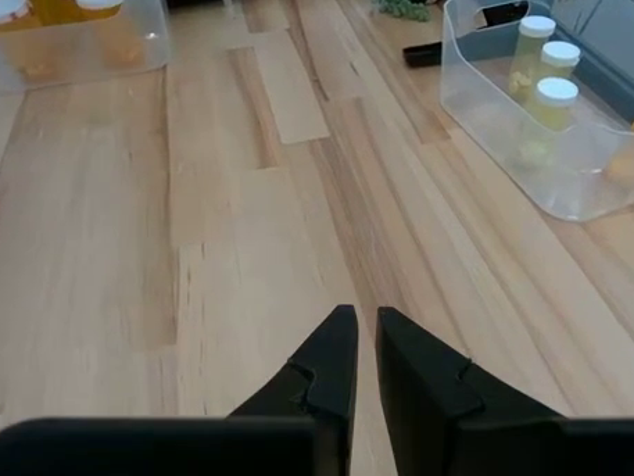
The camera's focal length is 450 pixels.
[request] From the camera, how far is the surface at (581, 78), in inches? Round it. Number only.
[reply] 16
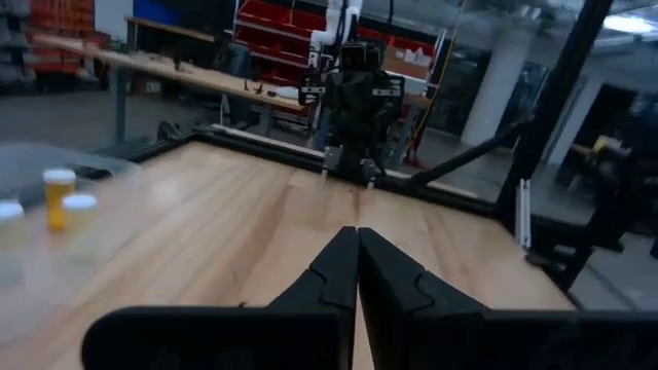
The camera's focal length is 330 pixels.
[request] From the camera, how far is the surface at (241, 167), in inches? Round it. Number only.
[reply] 25
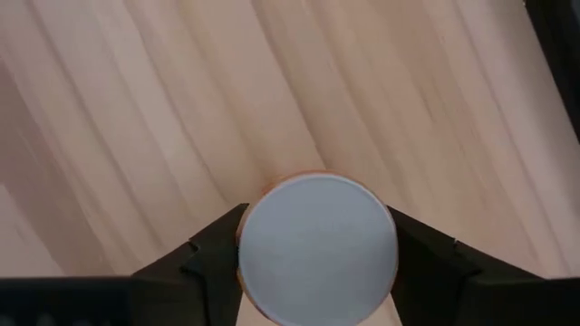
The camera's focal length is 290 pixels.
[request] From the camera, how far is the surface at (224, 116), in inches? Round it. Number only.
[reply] 6
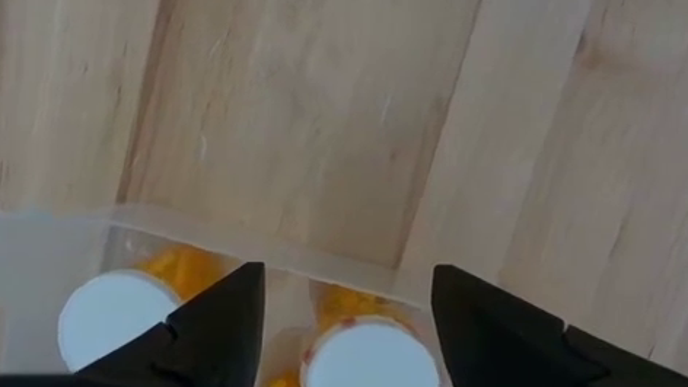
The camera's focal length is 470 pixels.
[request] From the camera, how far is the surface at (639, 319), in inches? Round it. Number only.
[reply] 9
